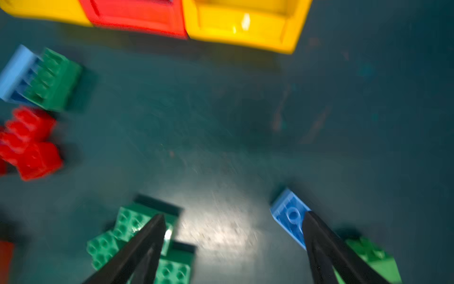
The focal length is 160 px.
In a right-to-left scan of the image, is the bright green lego near 49,90 met after or before the midpoint?
After.
Suppose the bright green lego near 49,90 leans over sideways onto the light blue lego near 289,209. Which side of the bright green lego near 49,90 should be propped, left or right, camera's view?
Right.
Which word wrongly describes where the light blue lego near 289,209 is relative to the red lego brick near 40,161, right or left?
Left.
To drag the red lego brick near 40,161 toward the centre of the photo, which way should it be pulled, left or right?
Right.
If the photo were rotated 90 degrees clockwise, which would be further left: the red lego brick near 40,161 or the light blue lego near 289,209?
The light blue lego.
